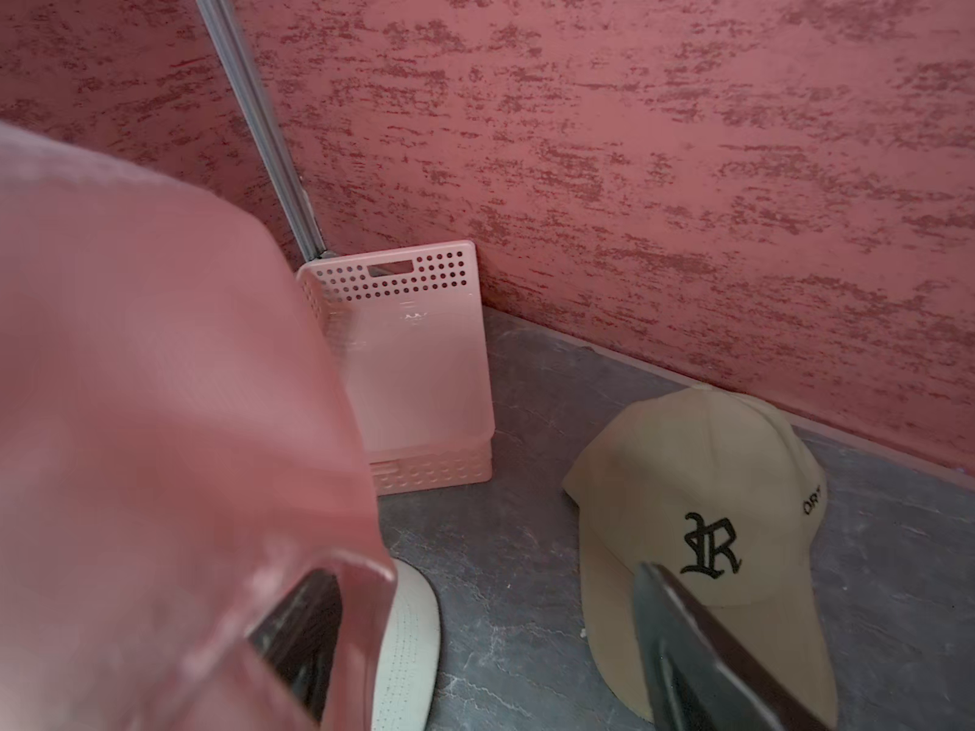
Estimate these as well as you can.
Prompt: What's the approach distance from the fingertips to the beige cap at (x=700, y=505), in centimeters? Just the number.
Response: 16.0

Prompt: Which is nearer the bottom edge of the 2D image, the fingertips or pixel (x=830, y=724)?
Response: pixel (x=830, y=724)

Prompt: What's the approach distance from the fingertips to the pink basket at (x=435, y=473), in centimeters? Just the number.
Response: 24.3

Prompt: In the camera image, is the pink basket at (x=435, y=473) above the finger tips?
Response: yes

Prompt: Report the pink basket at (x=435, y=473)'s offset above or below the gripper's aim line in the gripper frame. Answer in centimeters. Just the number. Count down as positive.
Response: 18.0

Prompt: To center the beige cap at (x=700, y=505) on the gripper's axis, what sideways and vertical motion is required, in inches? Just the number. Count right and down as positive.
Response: [6.2, 5.3]

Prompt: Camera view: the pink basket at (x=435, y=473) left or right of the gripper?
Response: left

